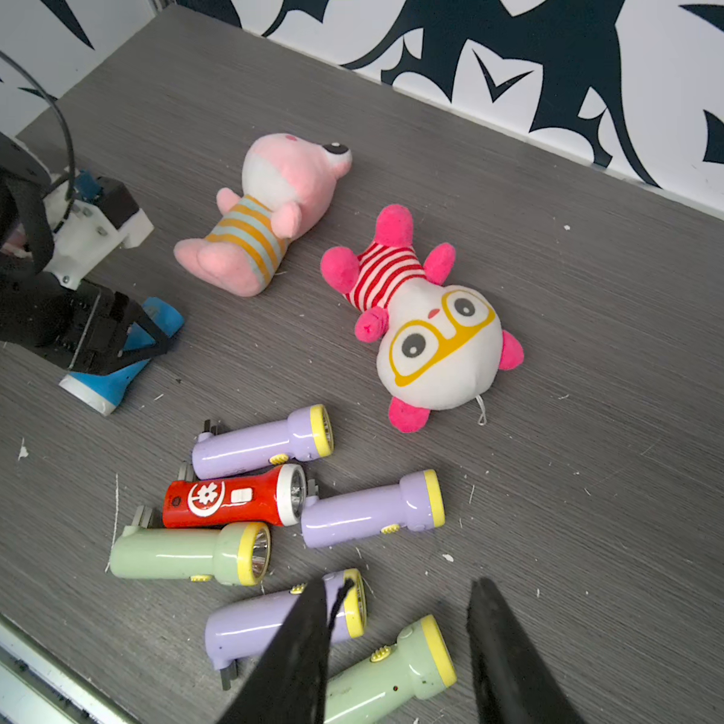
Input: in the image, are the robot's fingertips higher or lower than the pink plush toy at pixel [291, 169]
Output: Lower
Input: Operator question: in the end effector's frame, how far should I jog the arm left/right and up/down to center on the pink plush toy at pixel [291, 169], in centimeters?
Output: left by 12.2; up by 7.0
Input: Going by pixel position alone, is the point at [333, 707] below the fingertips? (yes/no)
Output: Yes
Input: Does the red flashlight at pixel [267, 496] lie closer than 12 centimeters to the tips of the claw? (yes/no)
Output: No
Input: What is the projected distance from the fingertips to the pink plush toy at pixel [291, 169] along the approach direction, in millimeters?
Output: 384
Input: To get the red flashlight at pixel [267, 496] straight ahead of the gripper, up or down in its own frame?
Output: down
